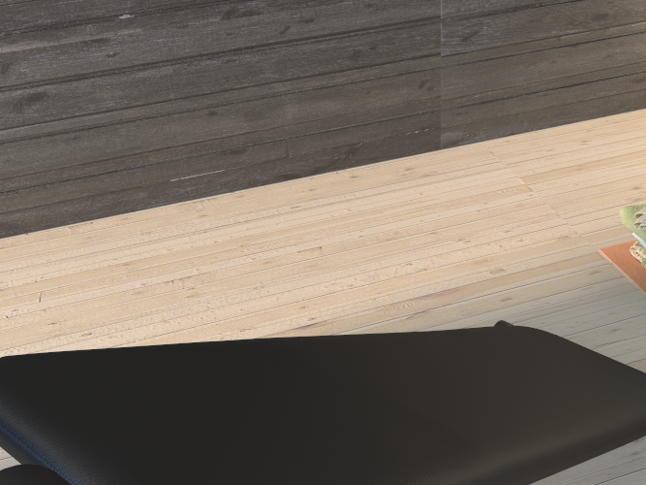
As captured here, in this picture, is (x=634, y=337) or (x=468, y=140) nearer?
(x=634, y=337)

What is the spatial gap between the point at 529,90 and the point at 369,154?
506 mm

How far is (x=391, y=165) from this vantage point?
2.42 meters

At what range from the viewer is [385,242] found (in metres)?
2.09

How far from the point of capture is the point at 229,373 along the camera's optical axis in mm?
851

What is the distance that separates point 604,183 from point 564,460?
57.7 inches

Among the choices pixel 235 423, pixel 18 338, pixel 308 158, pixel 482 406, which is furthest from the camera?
pixel 308 158

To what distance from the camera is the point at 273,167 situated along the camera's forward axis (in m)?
2.35

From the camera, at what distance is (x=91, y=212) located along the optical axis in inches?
89.1

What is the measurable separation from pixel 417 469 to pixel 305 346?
0.30 m

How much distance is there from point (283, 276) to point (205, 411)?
125 centimetres

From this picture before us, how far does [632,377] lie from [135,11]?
1378 millimetres

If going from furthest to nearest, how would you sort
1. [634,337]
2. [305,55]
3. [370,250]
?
1. [305,55]
2. [370,250]
3. [634,337]

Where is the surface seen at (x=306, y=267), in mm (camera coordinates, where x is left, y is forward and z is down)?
(38, 2022, 58)

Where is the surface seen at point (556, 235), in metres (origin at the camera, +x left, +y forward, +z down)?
(-0.57, 2.06, -0.02)

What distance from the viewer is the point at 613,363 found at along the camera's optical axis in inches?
57.4

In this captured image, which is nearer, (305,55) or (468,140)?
(305,55)

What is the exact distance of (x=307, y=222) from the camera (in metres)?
2.19

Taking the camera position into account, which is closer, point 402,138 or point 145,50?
point 145,50

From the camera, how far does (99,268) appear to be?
2.08 meters

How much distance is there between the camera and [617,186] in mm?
2234

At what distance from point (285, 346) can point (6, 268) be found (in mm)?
1331

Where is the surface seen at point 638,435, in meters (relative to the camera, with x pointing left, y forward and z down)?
(-0.43, 1.14, 0.26)
